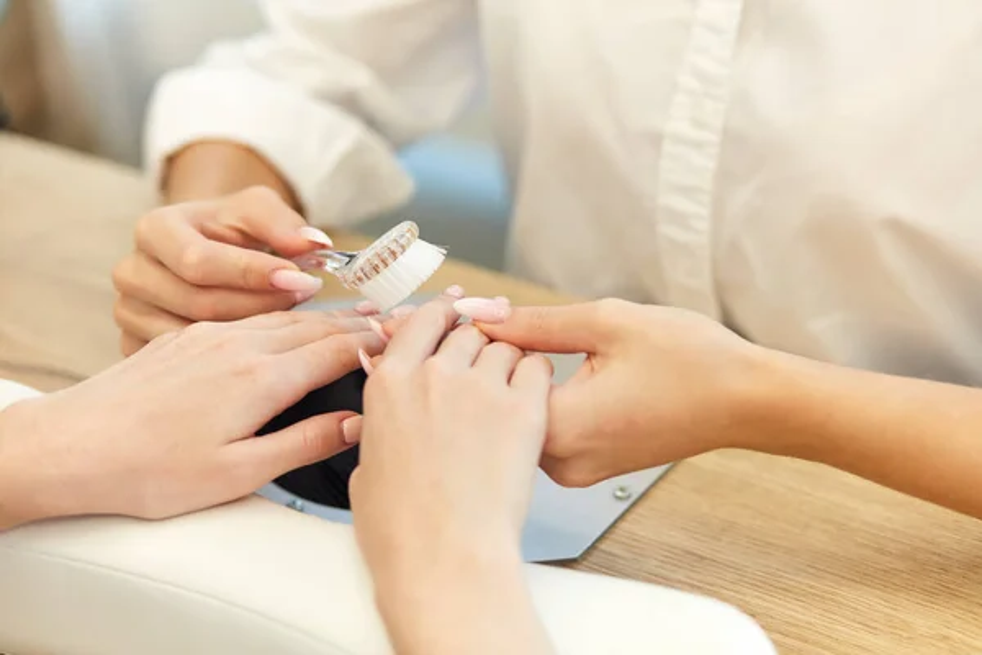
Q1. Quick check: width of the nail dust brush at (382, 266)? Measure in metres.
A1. Around 0.03 metres, I'd say.

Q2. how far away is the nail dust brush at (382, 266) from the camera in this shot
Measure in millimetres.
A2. That's 722 millimetres.

